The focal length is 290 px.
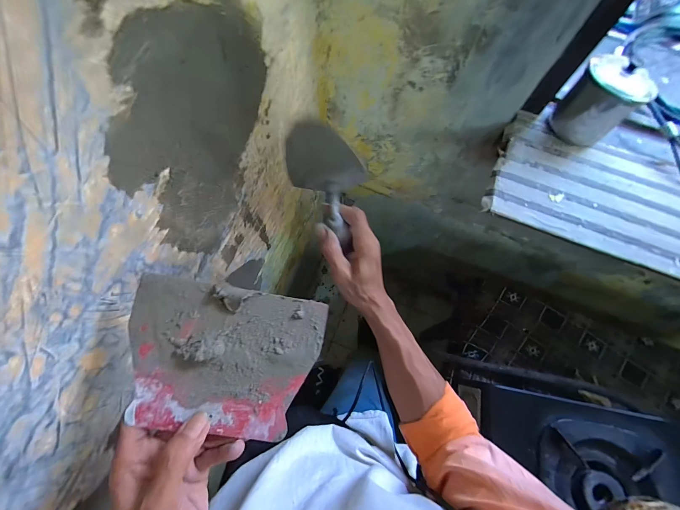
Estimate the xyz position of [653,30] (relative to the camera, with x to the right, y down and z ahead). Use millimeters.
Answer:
(665, -475, 621)

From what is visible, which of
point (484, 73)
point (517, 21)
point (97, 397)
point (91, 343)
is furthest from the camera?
point (484, 73)

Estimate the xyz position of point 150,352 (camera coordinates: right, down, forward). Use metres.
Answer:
(-0.170, 0.088, 0.263)

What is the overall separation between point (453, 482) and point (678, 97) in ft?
2.785

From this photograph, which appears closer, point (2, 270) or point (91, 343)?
point (2, 270)

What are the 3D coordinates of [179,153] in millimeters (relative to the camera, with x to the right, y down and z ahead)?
(-172, -109, 314)

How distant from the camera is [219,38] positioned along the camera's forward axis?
0.308m

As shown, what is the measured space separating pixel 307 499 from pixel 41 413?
28.2 centimetres

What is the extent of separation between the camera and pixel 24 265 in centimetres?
21.1

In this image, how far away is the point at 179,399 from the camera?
0.264m

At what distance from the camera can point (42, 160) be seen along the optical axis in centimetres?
19.9

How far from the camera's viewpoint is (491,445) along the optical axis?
367mm

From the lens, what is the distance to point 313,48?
1.770 ft

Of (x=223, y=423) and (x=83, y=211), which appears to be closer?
(x=83, y=211)

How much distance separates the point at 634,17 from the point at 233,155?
140.2 centimetres

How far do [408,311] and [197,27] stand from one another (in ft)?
4.295

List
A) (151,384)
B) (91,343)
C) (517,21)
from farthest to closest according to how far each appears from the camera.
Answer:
(517,21) > (91,343) > (151,384)

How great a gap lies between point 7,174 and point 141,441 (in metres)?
0.230

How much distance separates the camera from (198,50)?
286 mm

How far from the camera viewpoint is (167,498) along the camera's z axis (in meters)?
0.229

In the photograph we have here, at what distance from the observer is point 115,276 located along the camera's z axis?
11.55 inches

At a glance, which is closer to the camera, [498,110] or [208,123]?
[208,123]

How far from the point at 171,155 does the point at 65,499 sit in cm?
40.4
